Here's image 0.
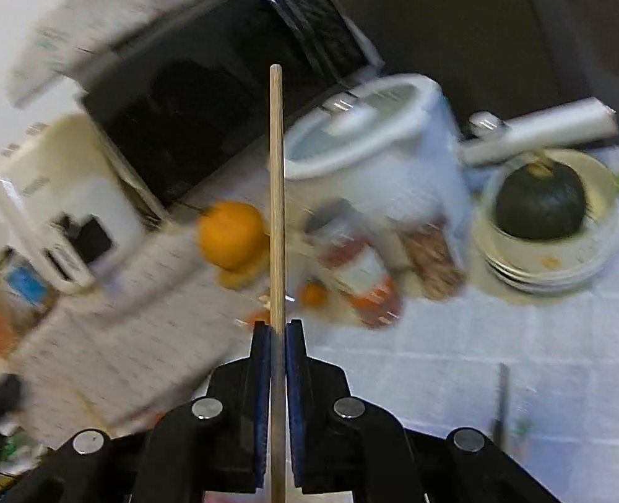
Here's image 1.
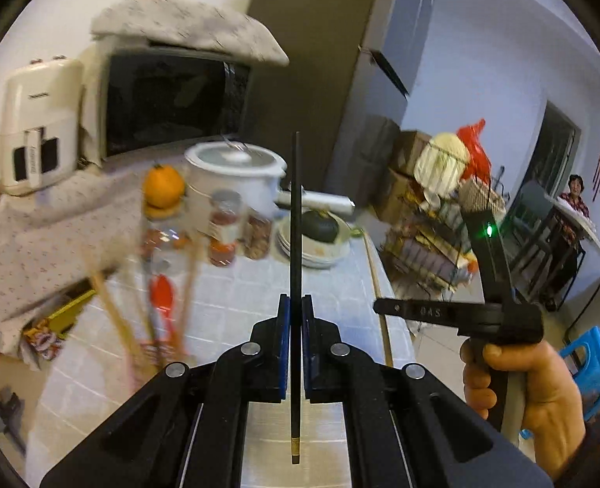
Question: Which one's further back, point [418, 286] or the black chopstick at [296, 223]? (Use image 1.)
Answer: Point [418, 286].

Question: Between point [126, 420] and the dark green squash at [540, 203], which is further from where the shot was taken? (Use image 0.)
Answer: Point [126, 420].

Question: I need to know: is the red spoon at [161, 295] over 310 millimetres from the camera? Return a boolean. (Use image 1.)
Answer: False

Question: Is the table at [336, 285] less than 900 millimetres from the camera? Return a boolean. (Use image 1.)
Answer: True

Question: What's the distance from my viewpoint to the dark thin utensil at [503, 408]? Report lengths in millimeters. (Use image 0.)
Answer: Roughly 275 millimetres.

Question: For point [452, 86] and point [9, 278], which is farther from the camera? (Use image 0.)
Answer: Point [452, 86].

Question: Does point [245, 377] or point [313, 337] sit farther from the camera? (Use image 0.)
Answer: Point [313, 337].

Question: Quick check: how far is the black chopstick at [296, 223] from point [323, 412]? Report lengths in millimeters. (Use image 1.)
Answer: Roughly 293 millimetres.

